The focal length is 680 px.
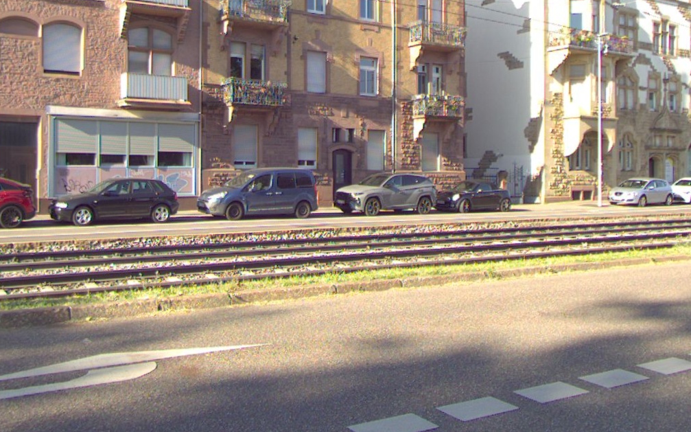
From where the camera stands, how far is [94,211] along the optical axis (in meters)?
20.6

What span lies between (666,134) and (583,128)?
29.7 feet

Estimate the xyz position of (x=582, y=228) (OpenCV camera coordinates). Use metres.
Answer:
(6.47, 0.29, 19.39)

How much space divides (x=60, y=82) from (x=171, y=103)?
4.34m

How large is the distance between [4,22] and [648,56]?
3873 cm

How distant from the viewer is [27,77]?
23.3 metres

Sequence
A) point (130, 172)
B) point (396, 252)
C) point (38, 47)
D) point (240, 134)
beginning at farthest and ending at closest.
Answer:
point (240, 134), point (130, 172), point (38, 47), point (396, 252)

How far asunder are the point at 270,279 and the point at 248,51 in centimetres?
2192

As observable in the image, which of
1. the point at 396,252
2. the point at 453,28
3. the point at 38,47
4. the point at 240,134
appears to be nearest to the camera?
the point at 396,252

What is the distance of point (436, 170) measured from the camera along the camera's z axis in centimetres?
3461

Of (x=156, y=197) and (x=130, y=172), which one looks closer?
(x=156, y=197)

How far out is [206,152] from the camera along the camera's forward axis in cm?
2760

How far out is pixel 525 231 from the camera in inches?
714

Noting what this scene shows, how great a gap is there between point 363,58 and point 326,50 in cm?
471

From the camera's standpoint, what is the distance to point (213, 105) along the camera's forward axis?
27459mm

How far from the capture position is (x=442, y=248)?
14102 mm

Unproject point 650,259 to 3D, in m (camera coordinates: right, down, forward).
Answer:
(4.80, 0.65, 11.27)

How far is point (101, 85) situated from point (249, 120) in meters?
6.61

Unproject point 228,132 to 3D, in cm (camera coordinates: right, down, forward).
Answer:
(-495, -340, 2811)

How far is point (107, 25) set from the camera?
81.6ft

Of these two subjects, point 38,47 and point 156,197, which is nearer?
point 156,197

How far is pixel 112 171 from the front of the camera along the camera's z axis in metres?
25.3

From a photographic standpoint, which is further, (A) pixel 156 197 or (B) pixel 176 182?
(B) pixel 176 182
